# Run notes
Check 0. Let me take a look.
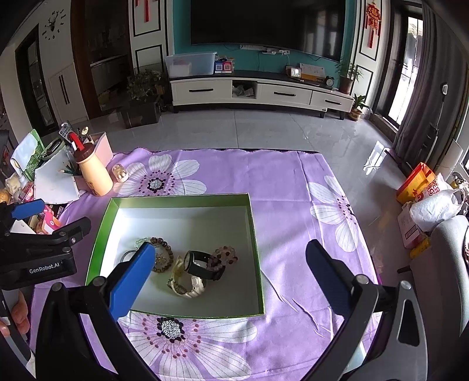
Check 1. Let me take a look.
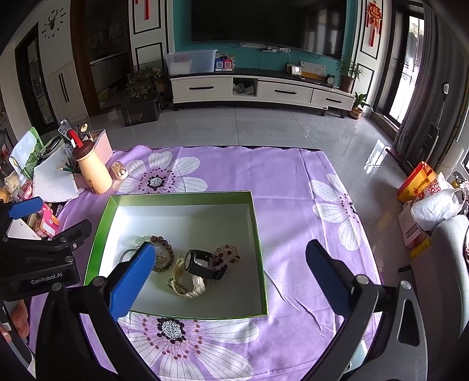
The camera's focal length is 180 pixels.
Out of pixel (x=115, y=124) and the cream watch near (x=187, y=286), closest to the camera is the cream watch near (x=187, y=286).
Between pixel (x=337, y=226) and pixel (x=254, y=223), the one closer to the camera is pixel (x=254, y=223).
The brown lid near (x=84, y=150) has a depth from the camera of 30.6 cm.
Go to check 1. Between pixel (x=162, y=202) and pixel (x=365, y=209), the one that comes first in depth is pixel (x=162, y=202).
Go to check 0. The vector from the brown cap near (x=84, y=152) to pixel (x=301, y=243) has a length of 52.3 cm.
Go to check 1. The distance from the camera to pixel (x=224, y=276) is 28.1 cm.
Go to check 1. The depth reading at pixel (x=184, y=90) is 153.2 cm.
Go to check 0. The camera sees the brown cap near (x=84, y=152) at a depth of 31.4 cm.
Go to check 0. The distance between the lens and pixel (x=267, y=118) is 166.6 cm.
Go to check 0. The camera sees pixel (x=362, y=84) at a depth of 159.9 cm.
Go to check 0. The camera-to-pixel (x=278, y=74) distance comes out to 163.2 cm.
